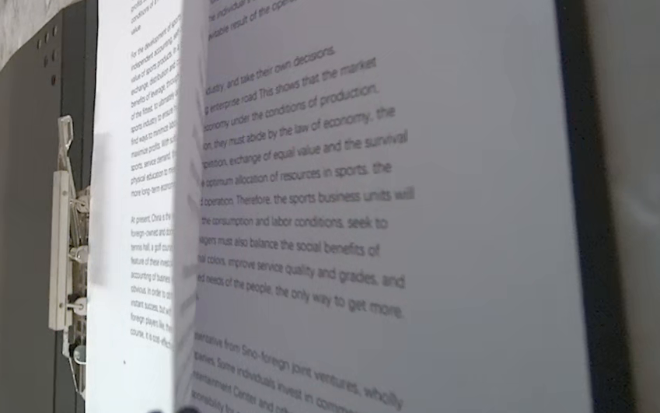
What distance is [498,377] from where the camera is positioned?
0.122 metres

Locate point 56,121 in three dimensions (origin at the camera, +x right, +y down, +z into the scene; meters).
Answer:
(-0.161, -0.046, 0.278)

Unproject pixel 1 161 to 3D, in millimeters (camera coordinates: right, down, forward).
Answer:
(-252, -30, 354)

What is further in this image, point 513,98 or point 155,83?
point 155,83

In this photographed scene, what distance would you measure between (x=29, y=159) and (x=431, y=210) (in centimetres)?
28.2

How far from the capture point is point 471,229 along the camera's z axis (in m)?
0.125

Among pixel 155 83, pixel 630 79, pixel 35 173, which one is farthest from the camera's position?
pixel 35 173

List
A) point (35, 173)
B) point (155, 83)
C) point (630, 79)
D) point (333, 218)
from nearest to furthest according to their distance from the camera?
point (630, 79) → point (333, 218) → point (155, 83) → point (35, 173)

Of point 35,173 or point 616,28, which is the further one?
point 35,173

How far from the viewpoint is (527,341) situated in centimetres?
11.9

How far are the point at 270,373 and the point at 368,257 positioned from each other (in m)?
0.049

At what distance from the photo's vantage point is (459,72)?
0.413 ft

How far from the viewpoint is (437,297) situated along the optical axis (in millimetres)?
130

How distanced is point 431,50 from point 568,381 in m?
0.067

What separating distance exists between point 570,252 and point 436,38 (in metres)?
0.049

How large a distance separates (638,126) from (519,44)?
2.4cm

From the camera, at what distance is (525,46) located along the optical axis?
0.117 meters

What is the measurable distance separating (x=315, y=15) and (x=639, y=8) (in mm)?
74

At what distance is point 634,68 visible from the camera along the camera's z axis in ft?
0.356

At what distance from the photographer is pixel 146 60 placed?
0.203m

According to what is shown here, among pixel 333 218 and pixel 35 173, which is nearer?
pixel 333 218

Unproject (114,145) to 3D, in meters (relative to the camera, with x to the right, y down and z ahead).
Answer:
(-0.100, -0.026, 0.227)

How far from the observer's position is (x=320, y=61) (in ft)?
0.496
